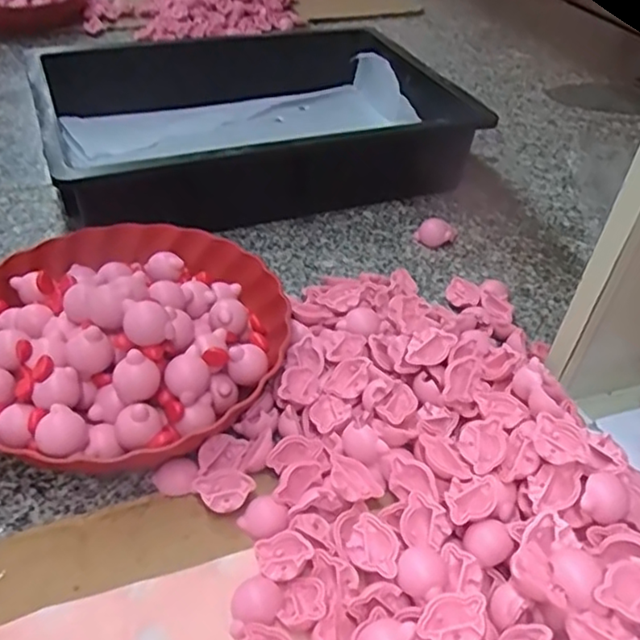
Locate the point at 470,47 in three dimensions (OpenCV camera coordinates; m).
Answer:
(0.247, -0.448, 1.040)

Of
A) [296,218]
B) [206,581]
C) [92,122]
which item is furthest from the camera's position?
[92,122]

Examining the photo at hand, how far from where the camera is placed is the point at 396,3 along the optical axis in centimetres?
131.7

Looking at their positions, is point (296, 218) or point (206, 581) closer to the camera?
point (206, 581)

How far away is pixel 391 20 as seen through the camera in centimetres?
112.3

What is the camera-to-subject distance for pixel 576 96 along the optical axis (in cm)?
92.0

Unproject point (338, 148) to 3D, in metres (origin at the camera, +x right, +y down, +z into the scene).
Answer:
(0.018, -0.162, 0.601)

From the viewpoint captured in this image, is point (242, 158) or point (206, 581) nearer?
point (206, 581)

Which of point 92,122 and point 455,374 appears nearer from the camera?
point 455,374

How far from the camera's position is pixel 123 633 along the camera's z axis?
33.5cm

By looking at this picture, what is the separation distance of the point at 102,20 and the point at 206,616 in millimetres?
909

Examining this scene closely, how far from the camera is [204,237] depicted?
21.12 inches

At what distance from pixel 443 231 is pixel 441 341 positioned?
0.197 meters

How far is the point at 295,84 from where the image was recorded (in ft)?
2.665

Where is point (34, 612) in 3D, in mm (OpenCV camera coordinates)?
(-152, 156, 337)

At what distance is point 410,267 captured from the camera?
59.9 cm

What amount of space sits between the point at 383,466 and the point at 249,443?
90 mm

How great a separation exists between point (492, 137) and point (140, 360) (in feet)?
1.951

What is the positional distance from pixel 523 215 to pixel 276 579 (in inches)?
18.88

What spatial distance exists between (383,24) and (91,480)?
971mm

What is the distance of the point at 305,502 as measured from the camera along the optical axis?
0.374m

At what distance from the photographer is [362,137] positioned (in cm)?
60.9

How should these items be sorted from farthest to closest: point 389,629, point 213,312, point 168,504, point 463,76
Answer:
point 463,76 → point 213,312 → point 168,504 → point 389,629
